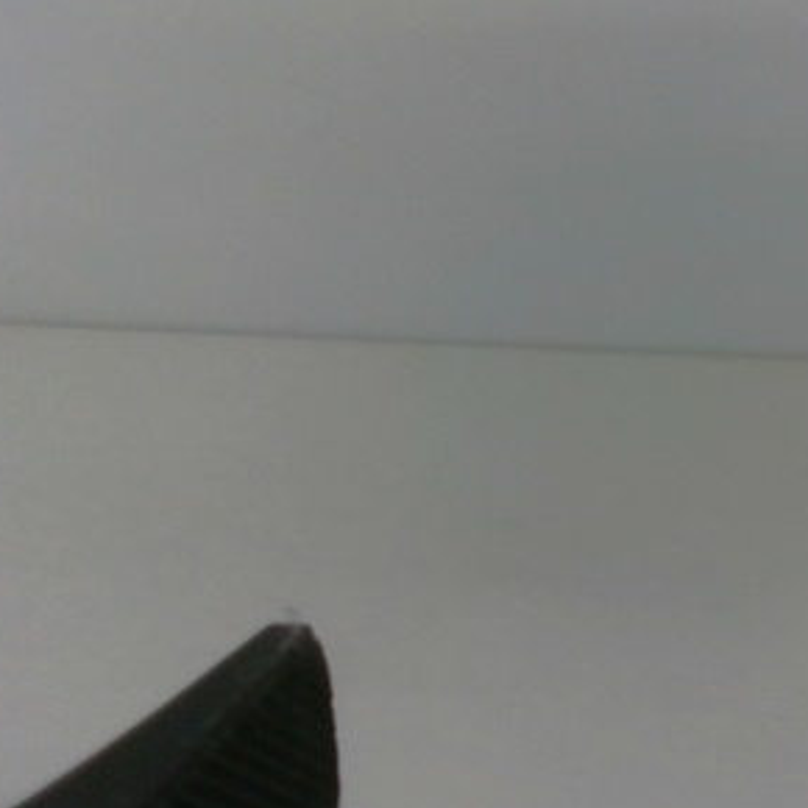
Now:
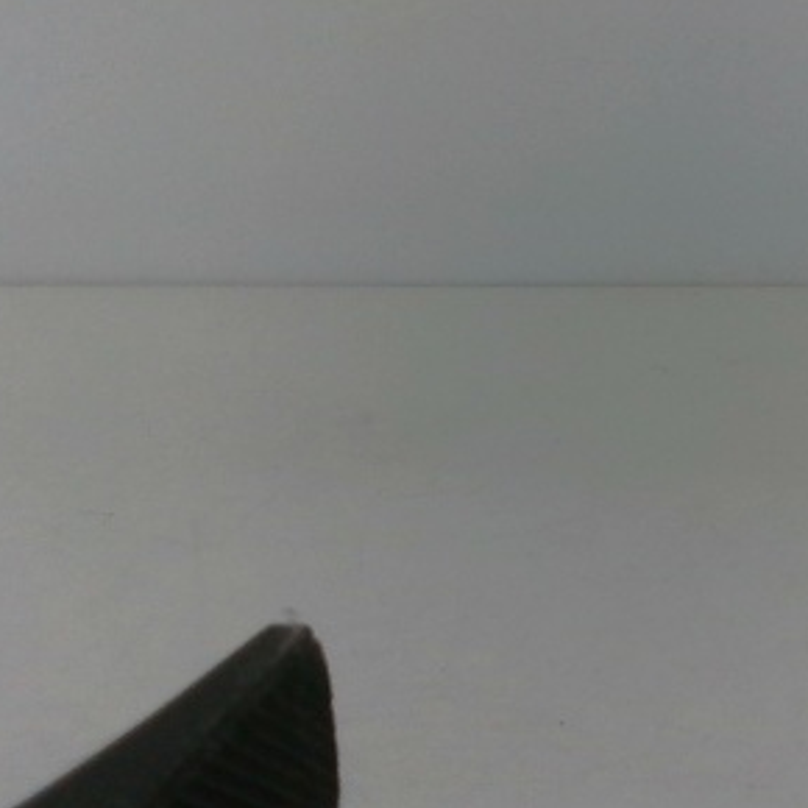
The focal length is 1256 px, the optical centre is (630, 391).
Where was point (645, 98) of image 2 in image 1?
[807, 182]
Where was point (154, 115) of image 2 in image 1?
[309, 179]
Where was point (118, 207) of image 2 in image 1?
[272, 262]
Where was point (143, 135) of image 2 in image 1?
[297, 197]
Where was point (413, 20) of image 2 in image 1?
[571, 99]
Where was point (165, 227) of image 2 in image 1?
[318, 282]
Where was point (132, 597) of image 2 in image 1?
hidden
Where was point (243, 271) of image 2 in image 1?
[393, 326]
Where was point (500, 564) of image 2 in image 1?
[656, 730]
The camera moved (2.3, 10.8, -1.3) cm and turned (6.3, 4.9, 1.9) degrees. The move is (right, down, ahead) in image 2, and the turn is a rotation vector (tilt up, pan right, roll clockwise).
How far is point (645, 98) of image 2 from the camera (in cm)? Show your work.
Same point in image 1: (807, 182)
Lens distortion: small
Corrected for the turn = (807, 182) rotated by (-6.3, -4.9, -1.9) degrees = (692, 319)
Shift in y = 319 - 98 = 221 px
Pixels from centre = 319 - 391 = -72 px
Depth = (focal length * move down - pixels from centre * move ahead) / shift = (1256 * 10.8 - (-72) * (-1.3)) / 221 = (13564.8 - 93.6) / 221 = 13471.2 / 221 = 61.0 cm
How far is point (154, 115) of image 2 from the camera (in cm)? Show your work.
Same point in image 1: (309, 179)
Lens distortion: small
Corrected for the turn = (309, 179) rotated by (-6.3, -4.9, -1.9) degrees = (192, 328)
Shift in y = 328 - 115 = 213 px
Pixels from centre = 328 - 391 = -63 px
Depth = (focal length * move down - pixels from centre * move ahead) / shift = (1256 * 10.8 - (-63) * (-1.3)) / 213 = (13564.8 - 81.9) / 213 = 13482.9 / 213 = 63.3 cm
